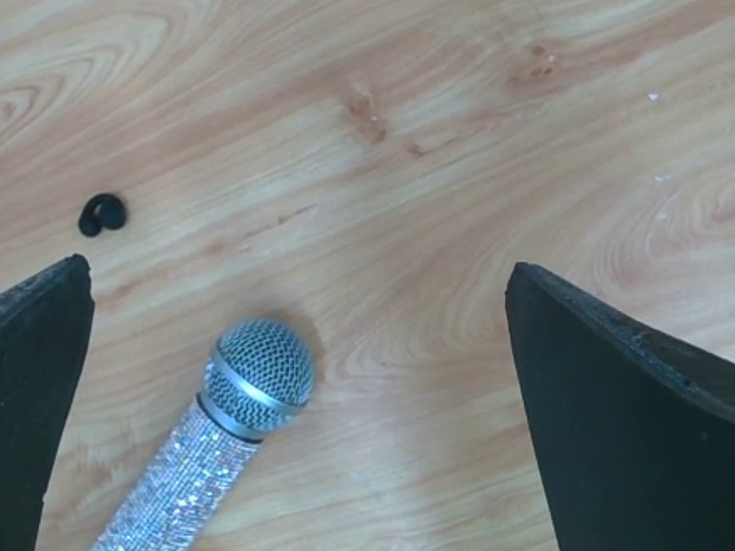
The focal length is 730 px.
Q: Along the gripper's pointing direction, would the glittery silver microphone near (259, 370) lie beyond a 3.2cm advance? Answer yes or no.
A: yes
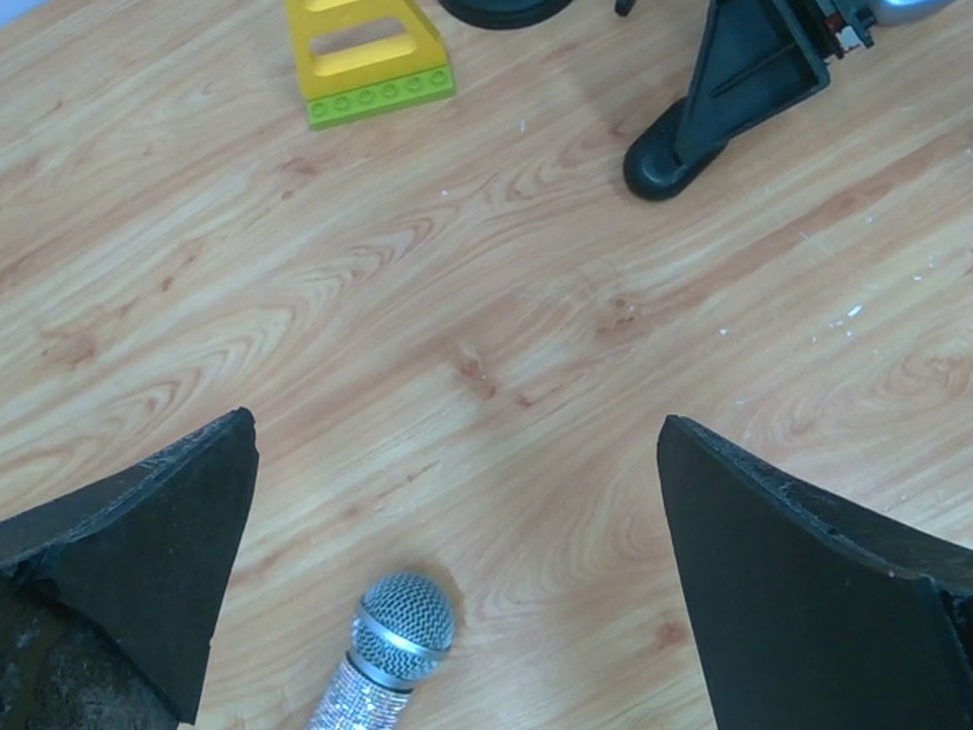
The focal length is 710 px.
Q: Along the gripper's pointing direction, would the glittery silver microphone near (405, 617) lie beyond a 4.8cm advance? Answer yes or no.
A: no
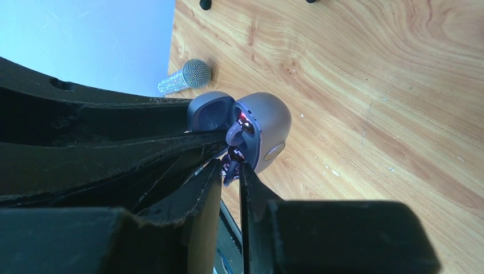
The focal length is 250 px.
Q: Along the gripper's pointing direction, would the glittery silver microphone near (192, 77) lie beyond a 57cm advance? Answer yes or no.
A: no
